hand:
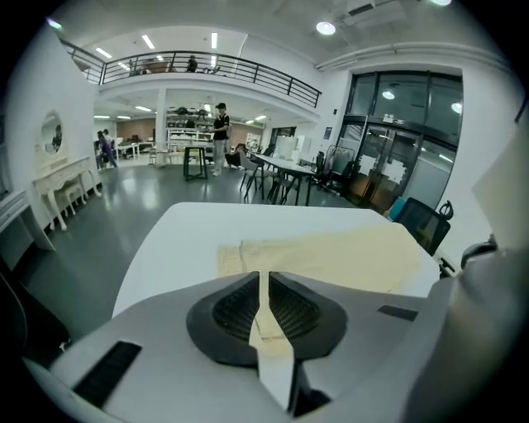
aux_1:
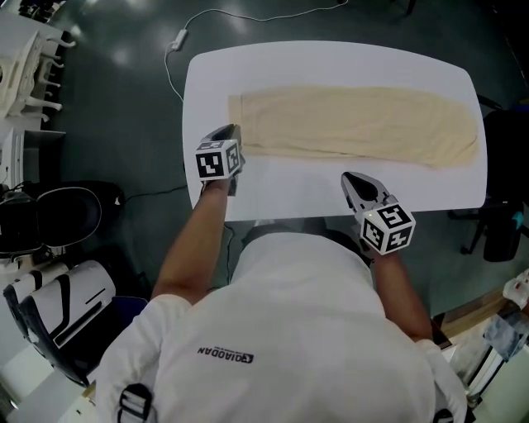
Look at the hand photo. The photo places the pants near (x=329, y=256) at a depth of 0.28 meters.
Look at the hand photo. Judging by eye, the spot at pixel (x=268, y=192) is 2.72 meters from the camera.
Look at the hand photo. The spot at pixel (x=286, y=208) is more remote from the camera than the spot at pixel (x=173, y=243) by 0.26 meters.
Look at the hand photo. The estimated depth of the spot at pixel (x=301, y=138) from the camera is 4.62 meters.
